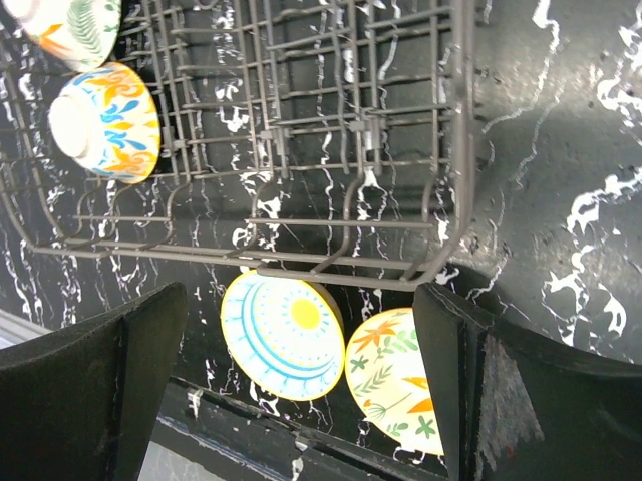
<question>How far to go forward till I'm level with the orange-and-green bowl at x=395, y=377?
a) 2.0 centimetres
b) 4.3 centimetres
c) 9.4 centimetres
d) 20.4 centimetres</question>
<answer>b</answer>
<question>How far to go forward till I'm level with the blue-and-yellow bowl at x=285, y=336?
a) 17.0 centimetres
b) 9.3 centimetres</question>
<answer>b</answer>
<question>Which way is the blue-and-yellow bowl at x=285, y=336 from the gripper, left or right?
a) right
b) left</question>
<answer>b</answer>
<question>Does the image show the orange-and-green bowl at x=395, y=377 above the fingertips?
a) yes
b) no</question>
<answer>b</answer>
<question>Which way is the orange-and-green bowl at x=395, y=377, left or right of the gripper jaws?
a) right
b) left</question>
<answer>a</answer>
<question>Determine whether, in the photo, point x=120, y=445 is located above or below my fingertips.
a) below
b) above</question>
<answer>a</answer>
